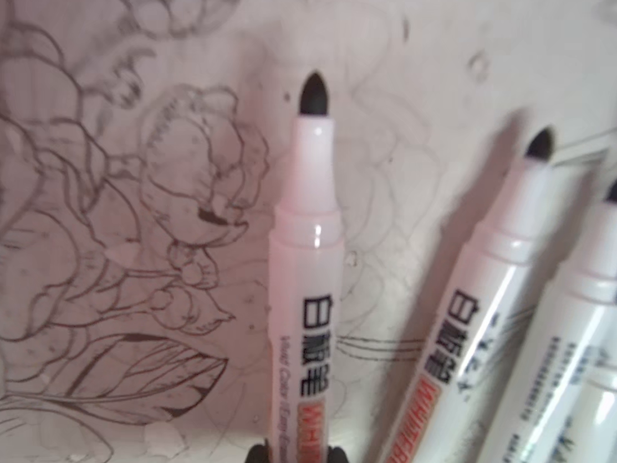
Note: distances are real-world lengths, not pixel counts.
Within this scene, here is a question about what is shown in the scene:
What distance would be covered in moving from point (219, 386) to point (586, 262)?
91 millimetres

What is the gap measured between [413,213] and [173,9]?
6.2 centimetres

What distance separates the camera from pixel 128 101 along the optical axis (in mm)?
77

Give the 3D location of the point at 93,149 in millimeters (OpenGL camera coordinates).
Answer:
(-45, 16, -79)

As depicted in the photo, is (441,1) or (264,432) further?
(264,432)

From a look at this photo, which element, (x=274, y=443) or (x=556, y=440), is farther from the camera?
(x=556, y=440)

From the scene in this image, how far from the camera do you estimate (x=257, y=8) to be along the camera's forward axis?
0.241ft

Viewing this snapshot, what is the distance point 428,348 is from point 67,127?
0.306 feet

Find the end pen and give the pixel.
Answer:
(305, 276)

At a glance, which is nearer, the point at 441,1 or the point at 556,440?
the point at 441,1

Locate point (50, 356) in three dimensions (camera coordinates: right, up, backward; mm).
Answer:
(-65, -30, -91)

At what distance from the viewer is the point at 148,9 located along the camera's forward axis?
7.3 centimetres

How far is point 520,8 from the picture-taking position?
75 millimetres

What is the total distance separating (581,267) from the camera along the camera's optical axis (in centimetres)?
8.4

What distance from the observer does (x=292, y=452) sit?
0.240 ft

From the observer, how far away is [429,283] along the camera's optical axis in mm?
91

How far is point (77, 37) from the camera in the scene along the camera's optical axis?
0.241 feet

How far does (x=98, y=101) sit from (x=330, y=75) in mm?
47
